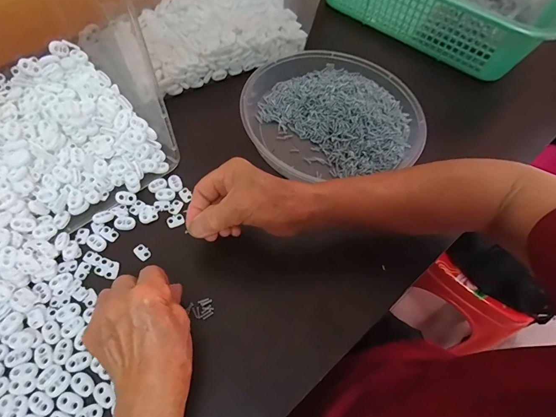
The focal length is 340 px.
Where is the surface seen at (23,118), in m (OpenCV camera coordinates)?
(-0.277, -0.097, 0.353)

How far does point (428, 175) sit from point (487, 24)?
31.2 cm

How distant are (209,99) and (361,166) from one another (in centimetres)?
23.0

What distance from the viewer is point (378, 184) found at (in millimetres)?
311

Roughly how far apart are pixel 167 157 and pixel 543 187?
377 mm

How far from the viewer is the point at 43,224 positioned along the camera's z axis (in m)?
0.34

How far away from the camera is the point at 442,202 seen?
0.31 metres

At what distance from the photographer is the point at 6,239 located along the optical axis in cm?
31.4

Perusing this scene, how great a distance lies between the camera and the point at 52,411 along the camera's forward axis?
0.26 meters

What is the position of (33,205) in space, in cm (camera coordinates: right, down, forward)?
(-26.2, -0.3, 34.3)

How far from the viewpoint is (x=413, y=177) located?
320mm

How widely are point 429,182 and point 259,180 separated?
0.506 ft

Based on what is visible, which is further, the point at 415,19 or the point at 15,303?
the point at 415,19

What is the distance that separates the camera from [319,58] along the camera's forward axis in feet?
1.68

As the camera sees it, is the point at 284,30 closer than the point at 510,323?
Yes

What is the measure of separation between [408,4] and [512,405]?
0.54 m

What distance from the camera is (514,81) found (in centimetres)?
71.0

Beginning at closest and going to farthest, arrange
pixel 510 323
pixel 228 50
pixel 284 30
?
1. pixel 228 50
2. pixel 284 30
3. pixel 510 323

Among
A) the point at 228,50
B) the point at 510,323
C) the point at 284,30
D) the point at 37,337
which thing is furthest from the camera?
the point at 510,323

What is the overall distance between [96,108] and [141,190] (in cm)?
10.3

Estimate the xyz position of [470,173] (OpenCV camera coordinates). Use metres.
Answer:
(0.172, -0.031, 0.320)

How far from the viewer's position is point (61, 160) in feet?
1.19
